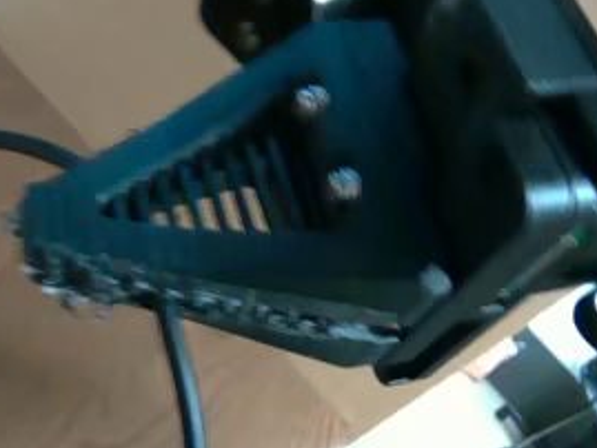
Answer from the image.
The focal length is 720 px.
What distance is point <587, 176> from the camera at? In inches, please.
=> 4.8
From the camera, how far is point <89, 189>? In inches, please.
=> 5.5
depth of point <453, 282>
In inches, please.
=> 5.3
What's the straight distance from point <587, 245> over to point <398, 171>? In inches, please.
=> 1.5
